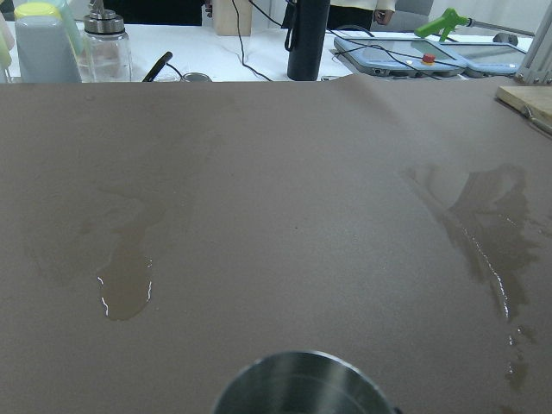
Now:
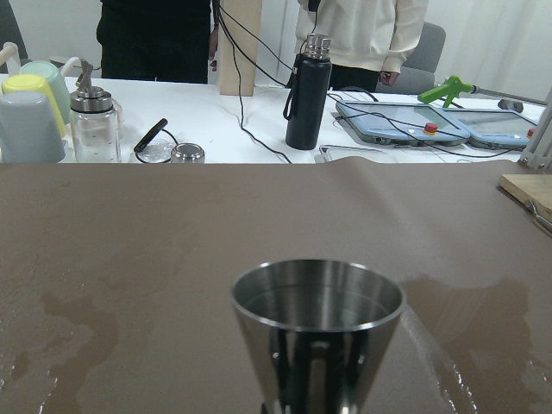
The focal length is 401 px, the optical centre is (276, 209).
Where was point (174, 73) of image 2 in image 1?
[168, 20]
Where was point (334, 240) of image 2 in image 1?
[346, 138]
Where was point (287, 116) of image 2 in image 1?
[289, 48]
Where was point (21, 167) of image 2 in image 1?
[44, 86]
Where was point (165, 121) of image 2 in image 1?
[170, 54]
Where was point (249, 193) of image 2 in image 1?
[263, 104]
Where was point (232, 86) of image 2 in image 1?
[230, 26]
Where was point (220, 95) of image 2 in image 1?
[218, 35]
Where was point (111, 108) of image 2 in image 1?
[123, 31]
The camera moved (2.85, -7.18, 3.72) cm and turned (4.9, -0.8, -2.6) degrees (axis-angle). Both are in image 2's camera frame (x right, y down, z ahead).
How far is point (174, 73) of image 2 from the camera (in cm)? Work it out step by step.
In image 1: (168, 20)
Lens distortion: small
With the camera's turn undone = (168, 20) rotated by (-4.9, 0.8, 2.6) degrees = (185, 57)
Disparity in y = 57 - 73 = -16 px
Pixels from centre = 57 - 209 = -152 px
Depth = (focal length * move down - pixels from centre * move ahead) / disparity = (401 * (-7.18) - (-152) * 3.72) / (-16) = (-2879.18 - (-565.44)) / (-16) = -2313.74 / (-16) = 144.6 cm
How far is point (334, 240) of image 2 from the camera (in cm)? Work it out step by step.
In image 1: (346, 138)
Lens distortion: small
With the camera's turn undone = (346, 138) rotated by (-4.9, 0.8, 2.6) degrees = (353, 176)
Disparity in y = 176 - 240 = -64 px
Pixels from centre = 176 - 209 = -33 px
Depth = (focal length * move down - pixels from centre * move ahead) / disparity = (401 * (-7.18) - (-33) * 3.72) / (-64) = (-2879.18 - (-122.76)) / (-64) = -2756.42 / (-64) = 43.1 cm
